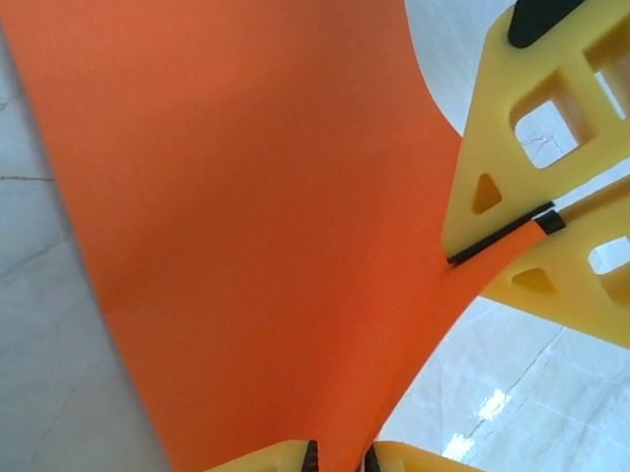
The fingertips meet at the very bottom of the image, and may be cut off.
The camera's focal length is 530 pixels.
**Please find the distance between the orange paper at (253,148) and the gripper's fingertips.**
~71 millimetres.

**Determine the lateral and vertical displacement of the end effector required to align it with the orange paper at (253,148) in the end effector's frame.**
Left by 20 millimetres; up by 44 millimetres.

